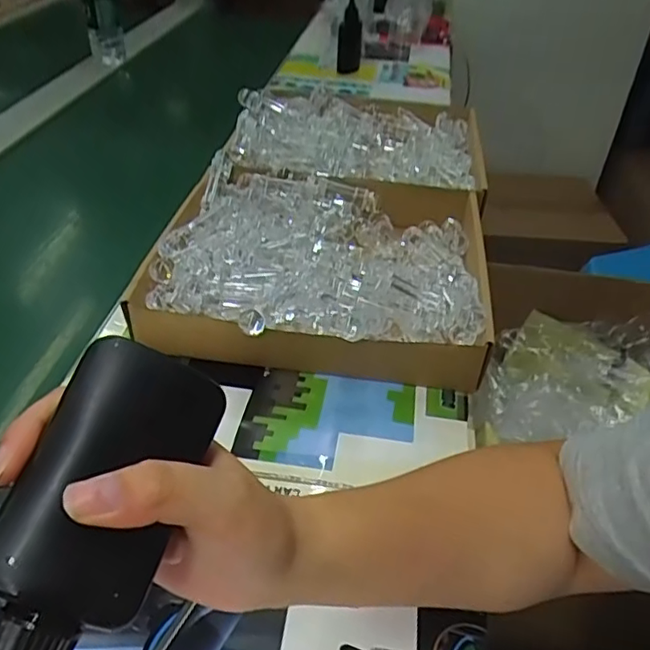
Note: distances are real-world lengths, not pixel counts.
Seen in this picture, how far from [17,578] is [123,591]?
0.03m

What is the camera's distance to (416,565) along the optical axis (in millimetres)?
294

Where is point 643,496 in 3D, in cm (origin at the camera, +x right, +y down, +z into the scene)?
(16.6, 8.9, 30.7)

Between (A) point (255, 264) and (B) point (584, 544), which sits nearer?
(B) point (584, 544)

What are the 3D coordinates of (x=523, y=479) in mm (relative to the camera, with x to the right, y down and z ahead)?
(119, 93, 355)

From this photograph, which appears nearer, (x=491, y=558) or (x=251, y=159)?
(x=491, y=558)

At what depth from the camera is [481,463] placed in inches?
14.18

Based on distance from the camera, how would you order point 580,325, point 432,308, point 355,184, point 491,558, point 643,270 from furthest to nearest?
point 643,270 > point 580,325 > point 355,184 > point 432,308 > point 491,558

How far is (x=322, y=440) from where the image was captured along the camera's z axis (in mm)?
453

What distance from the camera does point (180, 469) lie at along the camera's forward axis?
206 mm

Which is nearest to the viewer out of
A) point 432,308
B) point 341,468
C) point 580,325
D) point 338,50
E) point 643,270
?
point 341,468

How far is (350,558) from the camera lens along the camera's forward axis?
271 mm

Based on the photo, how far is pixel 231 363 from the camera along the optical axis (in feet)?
1.70

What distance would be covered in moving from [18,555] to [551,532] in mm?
274

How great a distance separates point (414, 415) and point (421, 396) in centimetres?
2.4

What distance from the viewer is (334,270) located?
57.2 centimetres

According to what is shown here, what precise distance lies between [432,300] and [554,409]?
347 mm

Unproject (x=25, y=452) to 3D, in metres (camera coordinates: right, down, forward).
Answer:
(-0.098, 0.042, 0.193)

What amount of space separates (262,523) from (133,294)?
324 mm

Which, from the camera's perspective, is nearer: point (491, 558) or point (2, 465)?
point (2, 465)

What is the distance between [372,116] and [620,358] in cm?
49.2

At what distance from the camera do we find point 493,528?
0.32 meters

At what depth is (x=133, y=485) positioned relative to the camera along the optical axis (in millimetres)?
192
